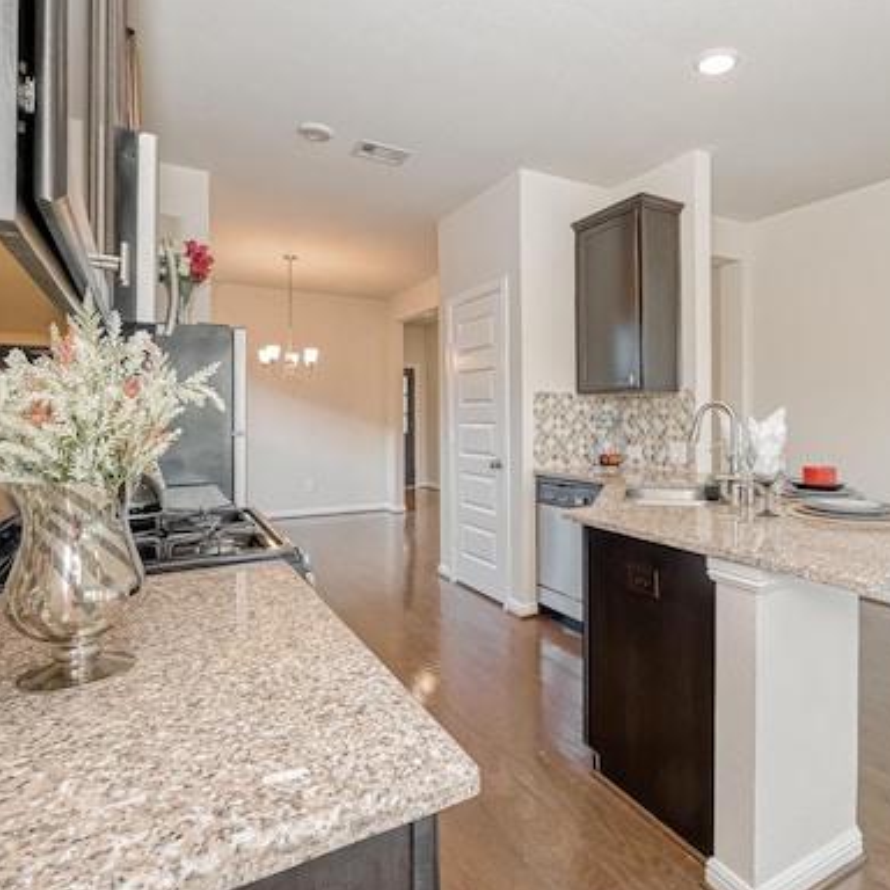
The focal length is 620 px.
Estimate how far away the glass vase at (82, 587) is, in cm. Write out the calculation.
Endpoints: (70, 484), (70, 688)
Real size ≈ 27.2 cm
Apparent size = 688 - 484 = 204 px
Depth = focal length · real size / apparent size = 620 · 27.2 / 204 = 82.7 cm
